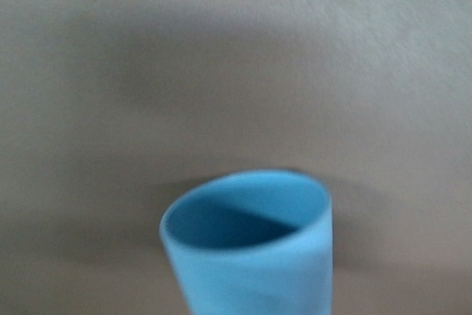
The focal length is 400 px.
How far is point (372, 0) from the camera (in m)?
0.172
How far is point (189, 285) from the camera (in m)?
0.186
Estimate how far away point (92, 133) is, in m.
0.199
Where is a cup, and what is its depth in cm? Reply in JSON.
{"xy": [247, 237], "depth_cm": 21.2}
